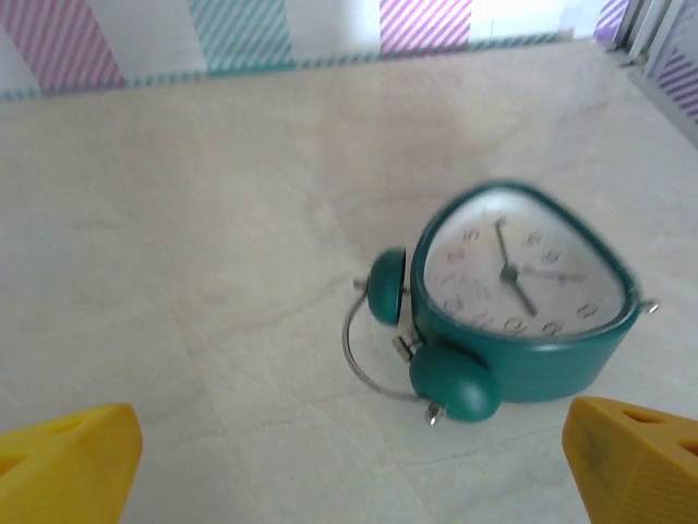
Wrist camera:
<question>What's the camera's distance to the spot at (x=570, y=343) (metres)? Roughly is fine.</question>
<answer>Its depth is about 0.15 metres.</answer>
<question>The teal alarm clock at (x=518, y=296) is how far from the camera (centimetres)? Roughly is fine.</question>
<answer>17 centimetres or so.</answer>
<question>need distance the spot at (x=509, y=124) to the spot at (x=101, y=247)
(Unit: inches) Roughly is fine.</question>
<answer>Looks like 12 inches.</answer>
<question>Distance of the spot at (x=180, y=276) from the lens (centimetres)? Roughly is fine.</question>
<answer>The spot at (x=180, y=276) sits about 25 centimetres away.</answer>
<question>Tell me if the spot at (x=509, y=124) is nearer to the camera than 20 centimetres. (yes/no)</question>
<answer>No</answer>
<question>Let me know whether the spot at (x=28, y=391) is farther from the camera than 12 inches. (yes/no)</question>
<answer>No</answer>
